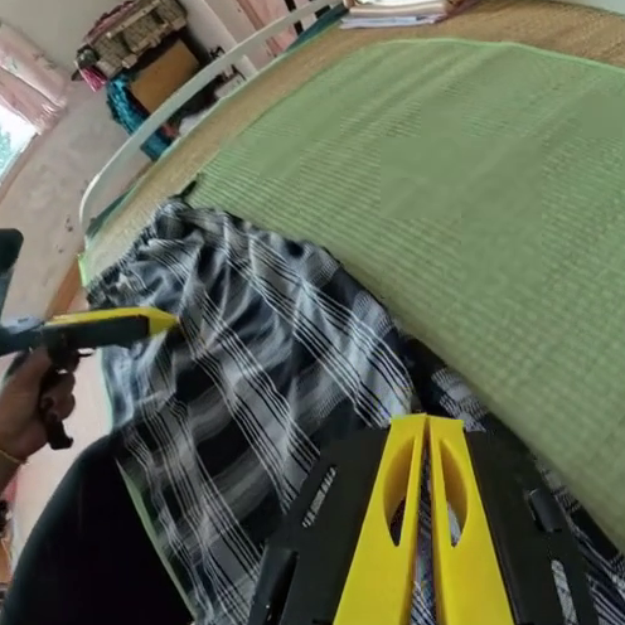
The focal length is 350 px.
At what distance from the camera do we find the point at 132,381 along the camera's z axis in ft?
1.155

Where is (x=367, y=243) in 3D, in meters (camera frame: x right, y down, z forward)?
(0.042, -0.057, 0.293)

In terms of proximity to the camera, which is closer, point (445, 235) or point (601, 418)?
point (601, 418)

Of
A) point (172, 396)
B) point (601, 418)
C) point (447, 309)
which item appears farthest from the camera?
point (172, 396)

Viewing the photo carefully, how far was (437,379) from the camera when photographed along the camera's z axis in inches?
7.44

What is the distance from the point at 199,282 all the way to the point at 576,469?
36.0 cm

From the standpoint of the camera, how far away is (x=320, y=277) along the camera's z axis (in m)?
0.270

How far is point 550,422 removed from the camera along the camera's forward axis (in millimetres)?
152

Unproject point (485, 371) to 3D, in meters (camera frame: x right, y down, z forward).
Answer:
(0.100, 0.031, 0.187)

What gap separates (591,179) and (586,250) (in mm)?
77

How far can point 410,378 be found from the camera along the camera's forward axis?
0.646ft

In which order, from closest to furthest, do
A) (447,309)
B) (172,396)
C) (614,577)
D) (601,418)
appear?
(614,577) → (601,418) → (447,309) → (172,396)

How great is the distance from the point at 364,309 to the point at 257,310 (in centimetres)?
10.4

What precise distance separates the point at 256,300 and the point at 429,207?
6.31 inches

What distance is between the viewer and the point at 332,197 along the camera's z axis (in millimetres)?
352

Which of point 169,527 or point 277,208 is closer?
point 169,527

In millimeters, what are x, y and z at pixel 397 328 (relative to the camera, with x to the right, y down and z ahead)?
(56, 9, 234)

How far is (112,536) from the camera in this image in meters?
0.264

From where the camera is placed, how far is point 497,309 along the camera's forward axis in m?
0.204

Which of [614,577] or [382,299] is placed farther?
[382,299]

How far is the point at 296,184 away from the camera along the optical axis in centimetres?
40.0

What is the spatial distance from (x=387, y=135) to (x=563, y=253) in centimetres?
24.2
